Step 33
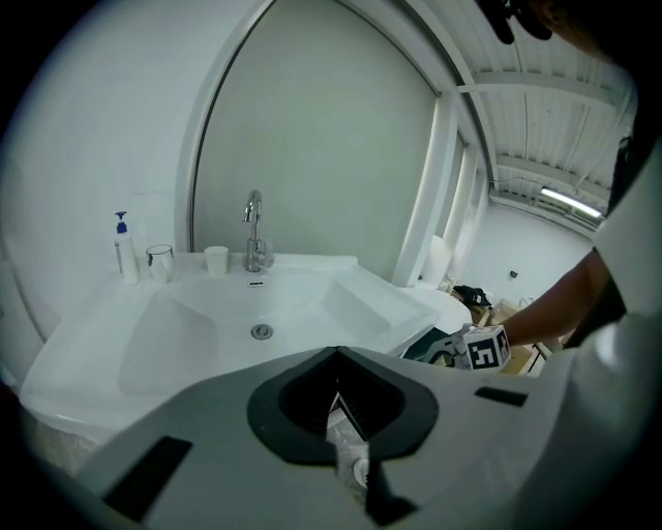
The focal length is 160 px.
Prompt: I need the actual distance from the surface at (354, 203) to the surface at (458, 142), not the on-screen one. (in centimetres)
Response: 207.7 centimetres

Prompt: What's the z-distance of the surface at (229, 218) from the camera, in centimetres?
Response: 58.1 centimetres

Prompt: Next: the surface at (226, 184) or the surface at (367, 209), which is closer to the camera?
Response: the surface at (226, 184)

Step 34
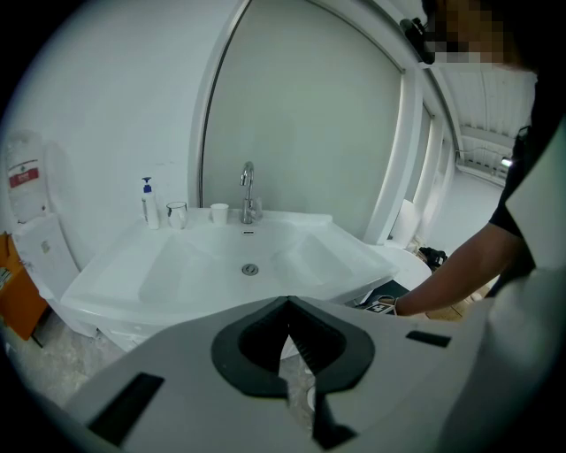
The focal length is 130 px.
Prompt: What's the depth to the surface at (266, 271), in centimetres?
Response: 54.2 centimetres

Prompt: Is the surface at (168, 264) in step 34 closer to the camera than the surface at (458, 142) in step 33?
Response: yes

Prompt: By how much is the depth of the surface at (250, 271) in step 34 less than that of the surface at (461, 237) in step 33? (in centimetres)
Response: 186.9 centimetres

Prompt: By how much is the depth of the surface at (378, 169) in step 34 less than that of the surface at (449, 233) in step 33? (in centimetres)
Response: 83.1 centimetres

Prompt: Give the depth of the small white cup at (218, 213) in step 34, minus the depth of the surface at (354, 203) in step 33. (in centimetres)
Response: -42.5 centimetres

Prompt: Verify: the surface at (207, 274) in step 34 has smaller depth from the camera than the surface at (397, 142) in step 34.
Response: yes

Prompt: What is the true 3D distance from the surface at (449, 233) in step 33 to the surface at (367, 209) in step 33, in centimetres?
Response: 168.2 centimetres

